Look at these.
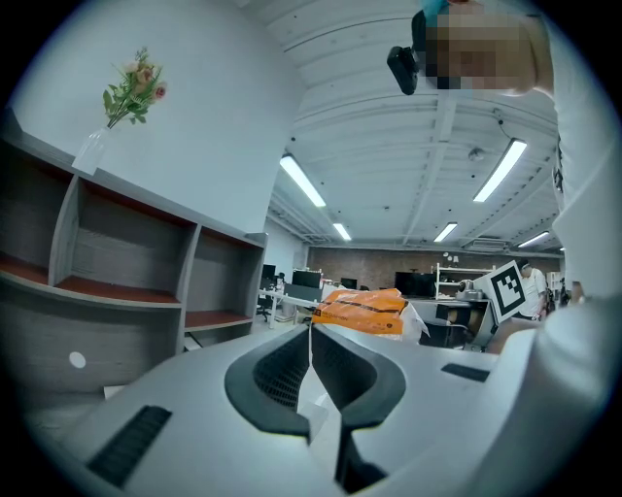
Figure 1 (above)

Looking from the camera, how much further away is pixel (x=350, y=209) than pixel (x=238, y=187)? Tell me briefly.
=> That's about 2.79 m.
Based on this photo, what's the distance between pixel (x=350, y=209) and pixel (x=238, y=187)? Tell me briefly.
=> It's about 3.13 m.
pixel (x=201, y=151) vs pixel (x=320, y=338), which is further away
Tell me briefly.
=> It's pixel (x=201, y=151).
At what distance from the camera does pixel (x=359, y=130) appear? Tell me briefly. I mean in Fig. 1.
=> Pixel (x=359, y=130) sits about 1.45 m away.
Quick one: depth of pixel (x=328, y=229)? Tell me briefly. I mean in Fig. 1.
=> Roughly 4.69 m.
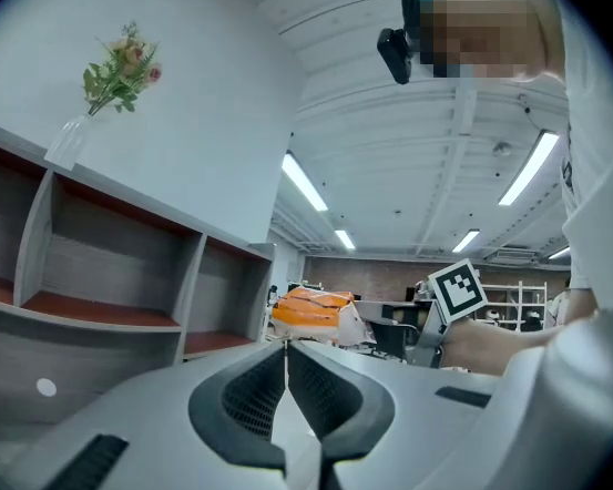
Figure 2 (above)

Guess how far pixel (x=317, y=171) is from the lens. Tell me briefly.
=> It's roughly 2.41 m from the lens.
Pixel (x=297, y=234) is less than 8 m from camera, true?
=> Yes.
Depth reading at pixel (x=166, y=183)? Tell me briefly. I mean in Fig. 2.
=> Pixel (x=166, y=183) sits about 0.34 m away.
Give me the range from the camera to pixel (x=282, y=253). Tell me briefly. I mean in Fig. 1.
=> 4.64 m or so.
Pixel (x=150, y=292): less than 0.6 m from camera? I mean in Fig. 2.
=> Yes.
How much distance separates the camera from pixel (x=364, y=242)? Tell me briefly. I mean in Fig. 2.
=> Close to 4.47 m.
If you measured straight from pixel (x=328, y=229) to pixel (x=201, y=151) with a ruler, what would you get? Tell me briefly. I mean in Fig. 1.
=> approx 4.41 m
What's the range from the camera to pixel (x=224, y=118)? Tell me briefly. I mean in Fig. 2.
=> It's 0.49 m away.
